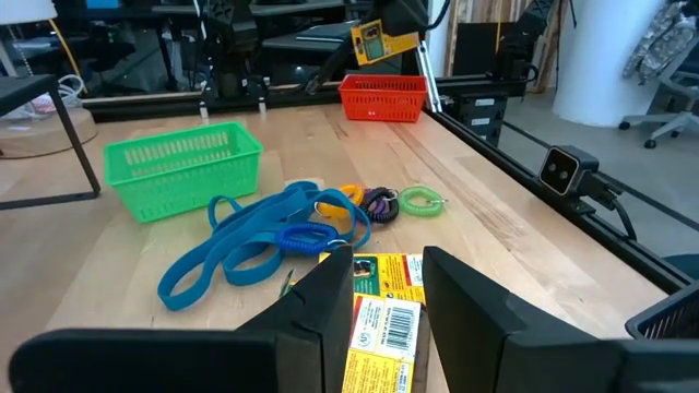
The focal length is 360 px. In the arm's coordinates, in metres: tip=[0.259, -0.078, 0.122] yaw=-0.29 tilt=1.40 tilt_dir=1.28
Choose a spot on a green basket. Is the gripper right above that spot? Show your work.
Green basket: at (151, 165)
Spot straight below the gripper: below the picture
Error right in the picture: about -0.242 m
Error up in the picture: about 0.284 m
Picture right, in the arm's axes = (cos(yaw), sin(yaw)) = (cos(-0.29), sin(-0.29)) = (0.958, -0.286)
Picture up, in the arm's axes = (-sin(yaw), cos(yaw)) = (0.286, 0.958)
Move = error right * picture right + error up * picture up = -0.242 * (0.958, -0.286) + 0.284 * (0.286, 0.958) = (-0.151, 0.341) m
Target = tip + move = (0.259, -0.078) + (-0.151, 0.341) = (0.108, 0.263) m
Distance to move = sqrt((-0.151)^2 + 0.341^2) = 0.373 m
Lined up (within 0.02 m)? 0.373 >= 0.02, so no
